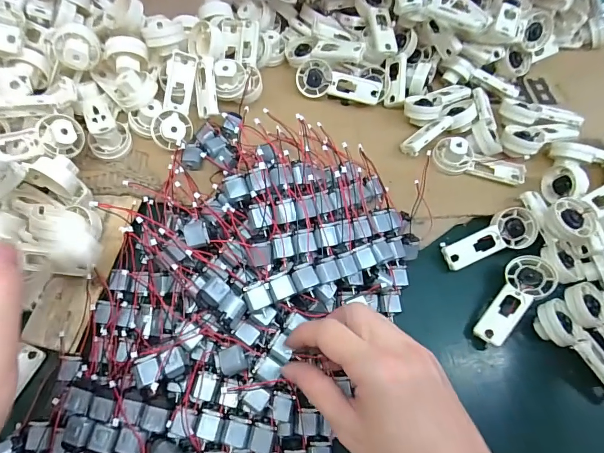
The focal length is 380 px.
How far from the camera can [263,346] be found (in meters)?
0.292

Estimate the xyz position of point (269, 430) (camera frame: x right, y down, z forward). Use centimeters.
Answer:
(-2.5, 15.0, 27.9)

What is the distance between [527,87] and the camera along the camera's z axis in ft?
1.621

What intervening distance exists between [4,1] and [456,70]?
48.8 cm

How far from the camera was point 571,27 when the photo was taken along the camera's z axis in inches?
18.93

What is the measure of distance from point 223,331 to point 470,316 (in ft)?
0.752

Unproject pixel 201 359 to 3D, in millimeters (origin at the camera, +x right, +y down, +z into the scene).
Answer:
(-79, 104, 292)

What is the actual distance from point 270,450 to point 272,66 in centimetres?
38.7

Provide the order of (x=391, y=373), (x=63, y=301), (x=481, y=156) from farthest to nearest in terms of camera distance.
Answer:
(x=481, y=156), (x=63, y=301), (x=391, y=373)

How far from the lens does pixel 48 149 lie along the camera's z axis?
1.055ft

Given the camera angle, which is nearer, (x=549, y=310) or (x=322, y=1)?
(x=549, y=310)

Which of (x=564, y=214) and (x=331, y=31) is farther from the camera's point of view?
(x=331, y=31)

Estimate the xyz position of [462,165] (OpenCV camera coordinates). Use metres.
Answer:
(0.167, -0.064, 0.413)

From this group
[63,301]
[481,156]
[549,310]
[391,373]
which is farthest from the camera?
[481,156]

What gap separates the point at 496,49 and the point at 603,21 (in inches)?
6.96

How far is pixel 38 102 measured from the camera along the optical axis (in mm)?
316

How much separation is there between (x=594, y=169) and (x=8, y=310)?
0.529m

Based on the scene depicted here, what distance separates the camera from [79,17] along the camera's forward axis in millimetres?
389

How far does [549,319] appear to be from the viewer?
344 mm

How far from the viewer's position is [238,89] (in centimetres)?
38.1

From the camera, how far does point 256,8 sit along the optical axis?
0.432 metres

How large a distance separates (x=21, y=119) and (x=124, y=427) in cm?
29.4

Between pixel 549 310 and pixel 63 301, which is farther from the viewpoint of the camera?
pixel 549 310
